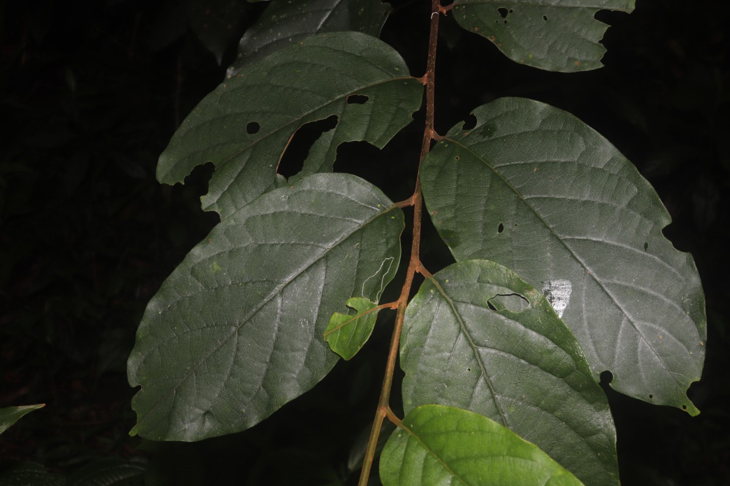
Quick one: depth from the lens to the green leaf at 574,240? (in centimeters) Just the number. 29.4
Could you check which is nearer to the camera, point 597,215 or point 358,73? point 597,215
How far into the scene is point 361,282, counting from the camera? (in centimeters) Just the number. 29.6
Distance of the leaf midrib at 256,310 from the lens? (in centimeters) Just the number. 29.3
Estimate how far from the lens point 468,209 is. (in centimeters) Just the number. 30.2
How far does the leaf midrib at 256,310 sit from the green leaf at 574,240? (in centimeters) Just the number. 12.2
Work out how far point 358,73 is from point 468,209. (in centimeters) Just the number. 8.6
